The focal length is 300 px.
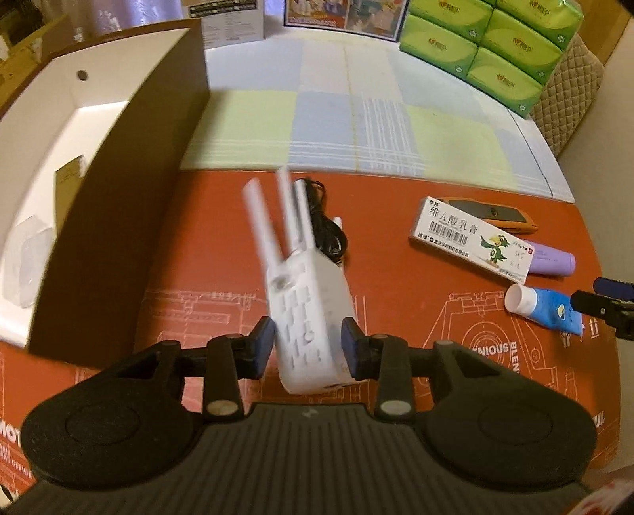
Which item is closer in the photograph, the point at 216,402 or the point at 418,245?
the point at 216,402

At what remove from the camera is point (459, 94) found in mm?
390

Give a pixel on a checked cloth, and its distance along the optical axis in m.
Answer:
(357,119), 0.333 m

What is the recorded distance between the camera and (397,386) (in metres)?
0.07

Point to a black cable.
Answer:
(327, 222)

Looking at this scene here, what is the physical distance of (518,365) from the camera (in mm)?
215

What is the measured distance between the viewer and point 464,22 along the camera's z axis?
31.8 centimetres

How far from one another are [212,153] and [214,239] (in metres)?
0.11

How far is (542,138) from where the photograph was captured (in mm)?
377

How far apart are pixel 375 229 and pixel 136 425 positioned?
0.814 ft

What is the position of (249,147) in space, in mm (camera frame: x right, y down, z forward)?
(-65, -111, 300)

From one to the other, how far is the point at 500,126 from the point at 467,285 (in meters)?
0.30

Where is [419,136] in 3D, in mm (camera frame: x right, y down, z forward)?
(137, -142, 331)

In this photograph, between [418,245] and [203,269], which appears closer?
[203,269]

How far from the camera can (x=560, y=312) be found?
23.0 centimetres

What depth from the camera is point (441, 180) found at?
30.2 centimetres

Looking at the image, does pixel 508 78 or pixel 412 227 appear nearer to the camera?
pixel 412 227

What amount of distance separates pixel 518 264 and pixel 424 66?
38.7 cm

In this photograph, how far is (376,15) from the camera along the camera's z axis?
1.330ft
